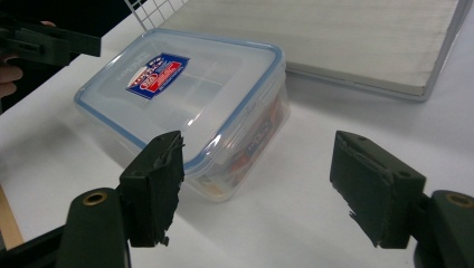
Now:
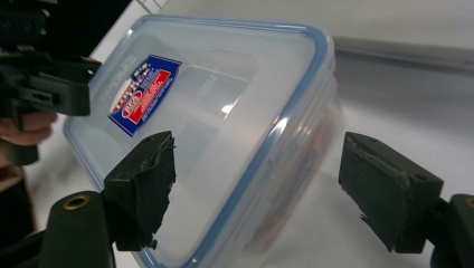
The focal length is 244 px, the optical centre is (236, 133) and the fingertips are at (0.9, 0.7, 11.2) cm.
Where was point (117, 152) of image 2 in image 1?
[136, 110]
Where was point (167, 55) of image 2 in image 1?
[177, 53]
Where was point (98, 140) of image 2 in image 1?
[115, 104]
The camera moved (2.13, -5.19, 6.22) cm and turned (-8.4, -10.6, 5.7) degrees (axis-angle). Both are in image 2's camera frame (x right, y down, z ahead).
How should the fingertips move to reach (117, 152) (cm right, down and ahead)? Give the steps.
Match in image 1: (136, 110)
Lens distortion: small
With the camera's turn undone = (136, 110) rotated by (8.4, 10.6, -5.7) degrees = (181, 83)
Shift in y = 83 - 152 = -69 px
Pixels from centre = 83 - 133 = -50 px
Depth = (focal length * move down - pixels from centre * move ahead) / shift = (244 * (-5.19) - (-50) * 6.22) / (-69) = (-1266.36 - (-311)) / (-69) = -955.36 / (-69) = 13.8 cm
Right of the camera = (x - centre x) * depth / focal length = (117 - 236) * 13.8 / 244 = -6.7 cm
Down from the camera = (y - centre y) * depth / focal length = (152 - 133) * 13.8 / 244 = 1.1 cm
From the fingertips = (right, down, depth) - fingertips = (-6.7, 1.1, 13.8) - (0.9, 0.7, 11.2) = (-7.6, 0.4, 2.6) cm
If I closed now, would that point be between the fingertips? no
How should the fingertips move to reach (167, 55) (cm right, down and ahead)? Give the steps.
Match in image 1: (177, 53)
Lens distortion: small
With the camera's turn undone = (177, 53) rotated by (8.4, 10.6, -5.7) degrees = (212, 19)
Shift in x = 212 - 167 = 45 px
Pixels from centre = 212 - 236 = -24 px
Depth = (focal length * move right - pixels from centre * move ahead) / shift = (244 * 2.13 - (-24) * 6.22) / 45 = (519.72 - (-149.28)) / 45 = 669 / 45 = 14.9 cm
Right of the camera = (x - centre x) * depth / focal length = (167 - 236) * 14.9 / 244 = -4.2 cm
Down from the camera = (y - centre y) * depth / focal length = (55 - 133) * 14.9 / 244 = -4.8 cm
From the fingertips = (right, down, depth) - fingertips = (-4.2, -4.8, 14.9) - (0.9, 0.7, 11.2) = (-5.1, -5.5, 3.7) cm
If I closed now, would that point be between the fingertips? no
